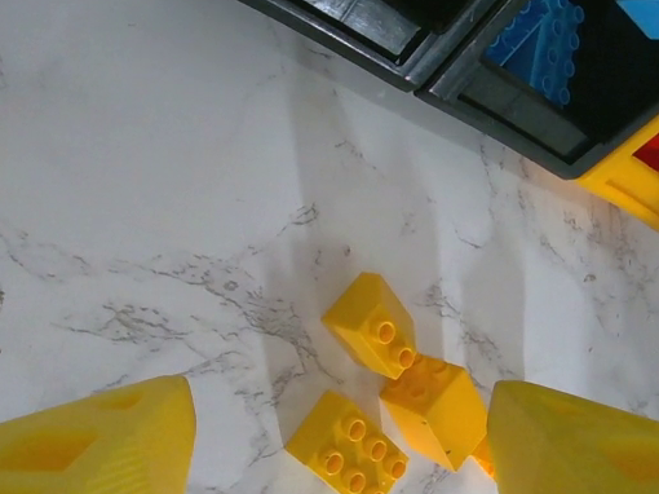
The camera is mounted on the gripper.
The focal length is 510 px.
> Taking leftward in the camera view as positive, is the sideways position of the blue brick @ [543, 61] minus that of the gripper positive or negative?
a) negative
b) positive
a
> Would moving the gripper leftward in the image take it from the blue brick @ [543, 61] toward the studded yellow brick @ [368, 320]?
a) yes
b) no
a
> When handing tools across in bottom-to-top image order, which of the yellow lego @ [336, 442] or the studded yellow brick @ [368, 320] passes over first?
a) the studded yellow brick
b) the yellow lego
b
